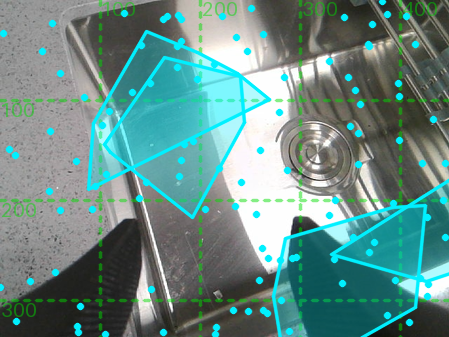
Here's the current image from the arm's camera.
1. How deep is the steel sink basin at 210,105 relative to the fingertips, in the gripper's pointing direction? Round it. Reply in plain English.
Depth-wise, along the approach, the steel sink basin at 210,105 lies in front of the fingers by 43 centimetres.
